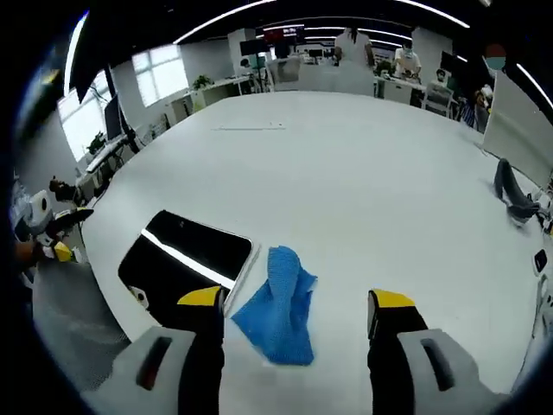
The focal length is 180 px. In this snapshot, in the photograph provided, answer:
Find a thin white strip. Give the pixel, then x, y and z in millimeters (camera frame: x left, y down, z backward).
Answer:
[251,127], at (111, -260, -524)

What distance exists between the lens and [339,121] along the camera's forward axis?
49.9 cm

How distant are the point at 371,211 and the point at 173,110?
4843 millimetres

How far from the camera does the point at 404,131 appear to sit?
43.9 centimetres

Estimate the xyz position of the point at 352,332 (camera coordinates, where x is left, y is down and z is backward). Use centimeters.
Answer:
(-6.5, 12.1, -14.2)

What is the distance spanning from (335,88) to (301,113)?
58.4 centimetres

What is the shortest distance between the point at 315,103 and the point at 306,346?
80.1 cm

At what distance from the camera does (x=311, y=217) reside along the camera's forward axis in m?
0.250

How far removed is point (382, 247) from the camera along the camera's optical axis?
20.3 centimetres

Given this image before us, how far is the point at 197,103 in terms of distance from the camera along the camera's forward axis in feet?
9.058

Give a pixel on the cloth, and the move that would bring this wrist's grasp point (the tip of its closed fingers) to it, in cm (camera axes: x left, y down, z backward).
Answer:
(281, 303), offset (1.6, 3.1, -2.7)

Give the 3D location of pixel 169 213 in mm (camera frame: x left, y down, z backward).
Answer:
(217, 5, -289)

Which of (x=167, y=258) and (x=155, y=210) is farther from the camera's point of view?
(x=155, y=210)

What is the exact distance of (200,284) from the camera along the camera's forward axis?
191 millimetres

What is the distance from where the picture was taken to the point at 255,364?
129 millimetres

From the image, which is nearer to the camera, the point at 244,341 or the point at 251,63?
the point at 244,341

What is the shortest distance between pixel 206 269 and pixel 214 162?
277 millimetres

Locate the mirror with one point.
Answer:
(186, 259)

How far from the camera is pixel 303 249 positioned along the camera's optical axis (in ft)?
0.713

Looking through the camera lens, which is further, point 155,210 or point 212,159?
point 212,159
